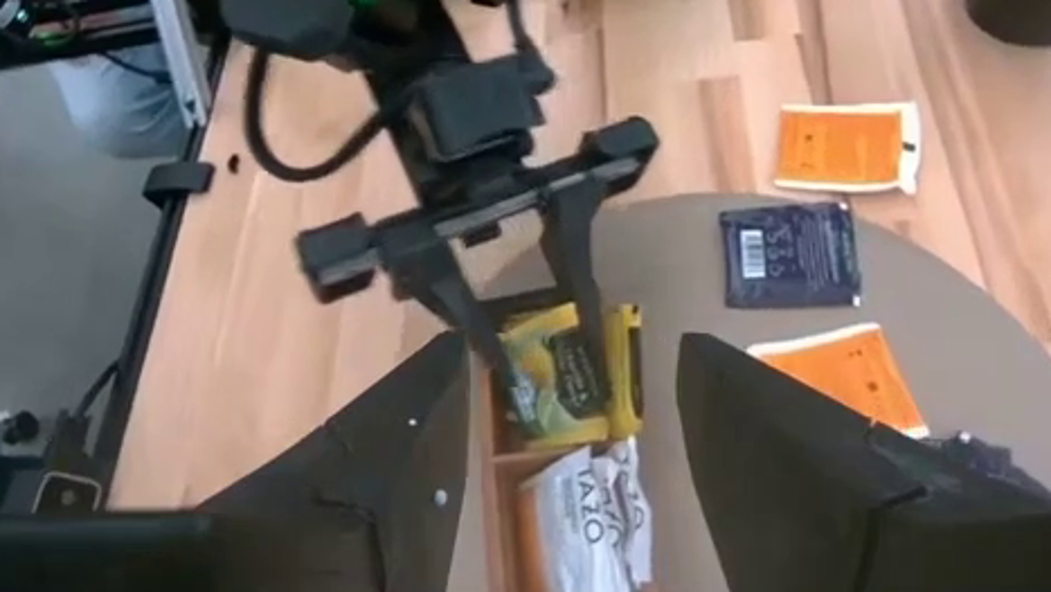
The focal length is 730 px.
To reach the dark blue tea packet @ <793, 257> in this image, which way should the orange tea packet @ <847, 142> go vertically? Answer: Down
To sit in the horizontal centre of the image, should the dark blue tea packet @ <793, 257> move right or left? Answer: Left
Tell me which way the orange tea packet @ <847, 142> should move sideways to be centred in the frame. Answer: Left
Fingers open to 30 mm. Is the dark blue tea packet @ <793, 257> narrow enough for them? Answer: No
